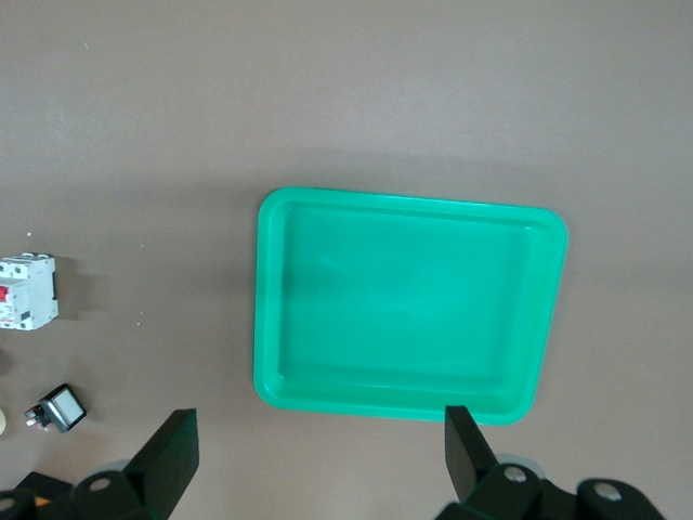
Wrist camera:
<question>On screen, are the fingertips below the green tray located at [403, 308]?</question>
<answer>Yes</answer>
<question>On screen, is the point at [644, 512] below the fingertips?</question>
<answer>Yes</answer>
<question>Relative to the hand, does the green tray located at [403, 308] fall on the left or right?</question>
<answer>right</answer>
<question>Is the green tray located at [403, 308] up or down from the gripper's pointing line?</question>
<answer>down</answer>
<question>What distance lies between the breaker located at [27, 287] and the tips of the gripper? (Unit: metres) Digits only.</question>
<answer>0.440</answer>
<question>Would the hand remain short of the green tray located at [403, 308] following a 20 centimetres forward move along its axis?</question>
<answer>Yes</answer>
